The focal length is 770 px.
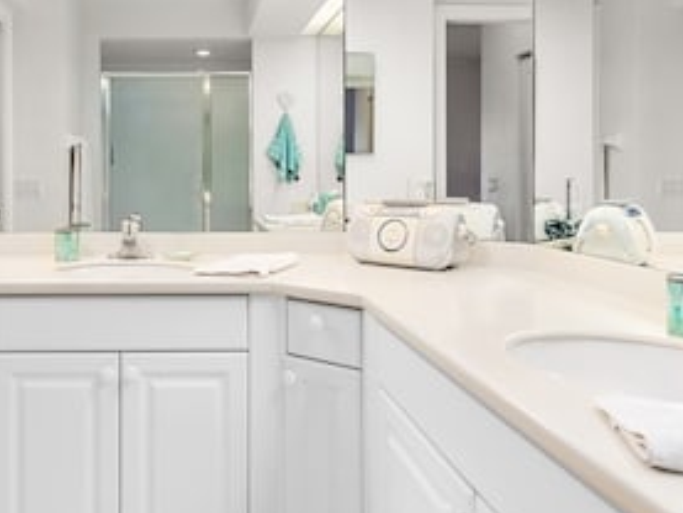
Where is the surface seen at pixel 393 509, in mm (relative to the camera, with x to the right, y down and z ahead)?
(88, 497, 1663)

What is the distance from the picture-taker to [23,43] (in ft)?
7.85

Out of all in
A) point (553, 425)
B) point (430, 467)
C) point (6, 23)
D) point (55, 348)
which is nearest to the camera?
point (553, 425)

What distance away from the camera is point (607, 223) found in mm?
1928

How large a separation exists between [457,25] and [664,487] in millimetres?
1896

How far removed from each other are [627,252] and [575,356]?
50 centimetres

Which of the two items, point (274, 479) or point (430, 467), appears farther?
point (274, 479)

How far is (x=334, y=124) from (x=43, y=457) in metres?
1.40

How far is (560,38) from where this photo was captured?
7.08ft

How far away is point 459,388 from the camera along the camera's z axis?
1247 millimetres

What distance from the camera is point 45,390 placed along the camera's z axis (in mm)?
1909

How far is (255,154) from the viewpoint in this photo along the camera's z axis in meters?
2.62

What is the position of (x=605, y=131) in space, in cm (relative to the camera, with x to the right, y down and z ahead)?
(60, -30, 194)

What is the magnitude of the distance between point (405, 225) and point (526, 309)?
0.70 meters

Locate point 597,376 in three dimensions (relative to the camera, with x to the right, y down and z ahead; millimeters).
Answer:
(420, 194, 1461)

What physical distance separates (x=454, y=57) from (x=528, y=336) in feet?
4.22

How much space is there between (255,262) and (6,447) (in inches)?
32.9

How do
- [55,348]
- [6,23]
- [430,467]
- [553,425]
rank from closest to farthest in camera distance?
[553,425] < [430,467] < [55,348] < [6,23]

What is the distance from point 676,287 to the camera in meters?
1.50

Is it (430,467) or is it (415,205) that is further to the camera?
(415,205)

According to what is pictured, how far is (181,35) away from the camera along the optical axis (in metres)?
2.52

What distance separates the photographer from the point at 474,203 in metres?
2.53

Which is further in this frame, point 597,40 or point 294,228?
point 294,228
